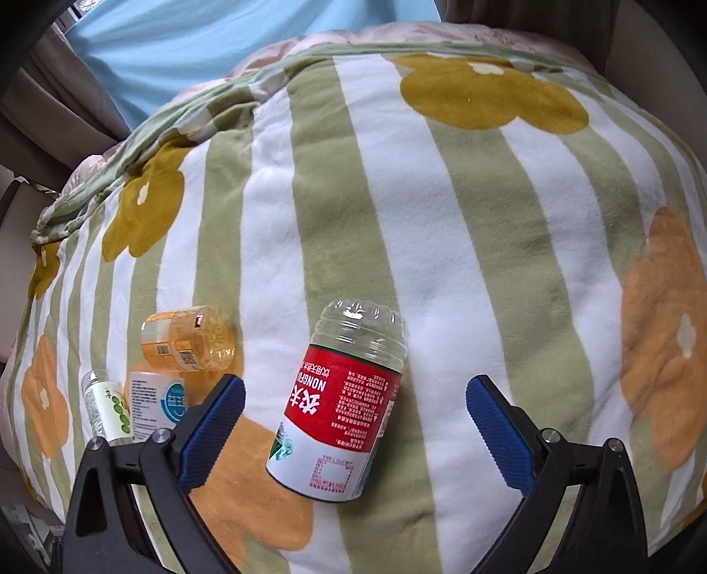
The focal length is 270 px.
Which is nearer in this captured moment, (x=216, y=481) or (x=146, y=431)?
(x=146, y=431)

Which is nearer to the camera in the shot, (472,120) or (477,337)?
(477,337)

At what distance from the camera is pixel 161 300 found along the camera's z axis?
0.27 meters

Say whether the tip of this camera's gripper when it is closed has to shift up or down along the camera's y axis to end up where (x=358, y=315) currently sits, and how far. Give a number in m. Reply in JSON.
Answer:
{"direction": "up", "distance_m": 0.028}

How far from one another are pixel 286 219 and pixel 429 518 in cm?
29.0

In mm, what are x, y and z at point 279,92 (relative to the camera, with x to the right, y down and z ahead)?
(-111, -312, 305)

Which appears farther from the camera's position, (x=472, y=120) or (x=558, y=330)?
(x=472, y=120)

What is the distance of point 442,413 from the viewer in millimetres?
177

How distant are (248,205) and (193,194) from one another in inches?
4.56

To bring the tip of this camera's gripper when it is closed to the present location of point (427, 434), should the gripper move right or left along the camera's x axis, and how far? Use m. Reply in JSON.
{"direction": "right", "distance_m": 0.052}

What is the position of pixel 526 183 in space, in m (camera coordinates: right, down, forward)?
(0.154, -0.105, 0.190)

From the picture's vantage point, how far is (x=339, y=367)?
148mm

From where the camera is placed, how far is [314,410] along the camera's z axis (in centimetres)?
14.2

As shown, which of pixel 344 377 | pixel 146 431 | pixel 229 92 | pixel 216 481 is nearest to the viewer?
pixel 344 377

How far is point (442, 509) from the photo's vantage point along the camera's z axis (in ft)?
0.49

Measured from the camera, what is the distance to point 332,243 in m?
0.23

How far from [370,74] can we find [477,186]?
209mm

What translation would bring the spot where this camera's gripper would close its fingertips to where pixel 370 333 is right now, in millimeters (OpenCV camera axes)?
(8, -18, 27)

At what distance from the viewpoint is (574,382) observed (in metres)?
0.15

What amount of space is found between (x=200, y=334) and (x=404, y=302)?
165 millimetres

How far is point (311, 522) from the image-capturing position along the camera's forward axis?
16.3 centimetres

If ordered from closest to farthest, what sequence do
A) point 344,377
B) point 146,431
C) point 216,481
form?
1. point 344,377
2. point 146,431
3. point 216,481

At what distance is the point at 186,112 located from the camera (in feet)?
1.02

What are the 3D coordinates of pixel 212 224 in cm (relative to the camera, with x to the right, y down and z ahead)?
(-16.7, -9.2, 28.1)

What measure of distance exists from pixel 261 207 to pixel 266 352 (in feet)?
0.49

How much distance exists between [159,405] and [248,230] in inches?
7.67

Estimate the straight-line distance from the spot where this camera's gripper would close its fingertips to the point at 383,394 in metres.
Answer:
0.03
